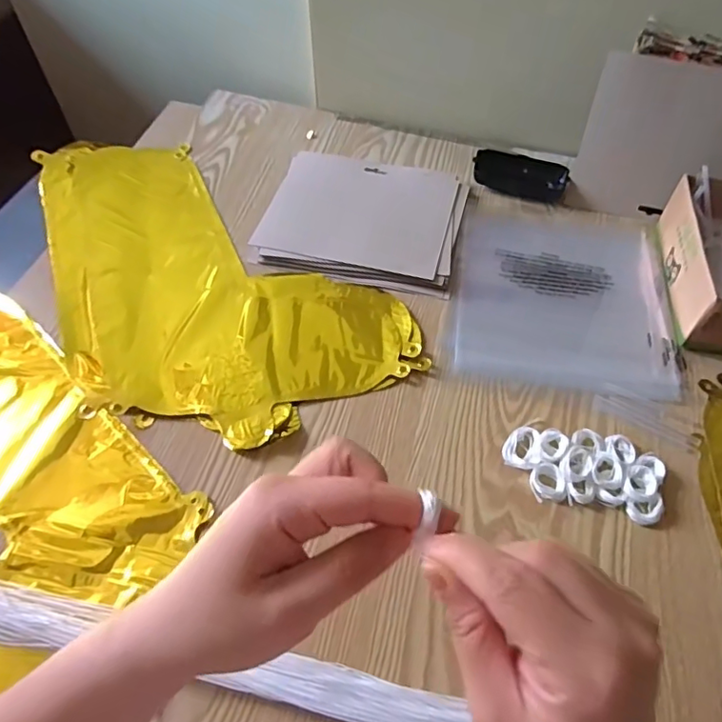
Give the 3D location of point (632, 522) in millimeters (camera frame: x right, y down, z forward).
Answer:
(207, 122, 412)

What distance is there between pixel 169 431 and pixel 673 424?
424 mm

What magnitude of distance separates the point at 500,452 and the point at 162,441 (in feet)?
0.89

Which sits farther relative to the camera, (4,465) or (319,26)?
(319,26)

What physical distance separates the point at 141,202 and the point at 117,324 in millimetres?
178

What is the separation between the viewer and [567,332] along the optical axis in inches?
20.51

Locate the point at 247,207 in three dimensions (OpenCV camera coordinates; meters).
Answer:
(-0.125, -0.172, 0.625)

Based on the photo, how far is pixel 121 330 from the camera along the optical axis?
0.52 m

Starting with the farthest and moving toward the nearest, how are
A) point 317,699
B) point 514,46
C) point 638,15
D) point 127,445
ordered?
point 514,46 → point 638,15 → point 127,445 → point 317,699

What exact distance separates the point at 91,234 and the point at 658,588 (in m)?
0.60

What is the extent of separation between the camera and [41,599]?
1.266ft

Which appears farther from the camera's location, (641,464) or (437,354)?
(437,354)

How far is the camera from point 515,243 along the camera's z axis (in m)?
0.59

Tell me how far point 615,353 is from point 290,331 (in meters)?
0.31

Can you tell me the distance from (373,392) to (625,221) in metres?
0.38

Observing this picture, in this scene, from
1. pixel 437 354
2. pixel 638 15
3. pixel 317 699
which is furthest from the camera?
pixel 638 15

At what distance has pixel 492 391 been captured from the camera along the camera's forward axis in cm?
48.2

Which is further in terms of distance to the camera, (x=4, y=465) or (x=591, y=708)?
(x=4, y=465)

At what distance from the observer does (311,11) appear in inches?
26.05

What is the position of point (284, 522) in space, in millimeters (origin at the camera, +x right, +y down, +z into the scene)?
(-27, 59, 209)

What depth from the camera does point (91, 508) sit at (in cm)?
42.2

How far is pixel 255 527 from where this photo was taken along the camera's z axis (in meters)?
0.21

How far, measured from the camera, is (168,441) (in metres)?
0.46
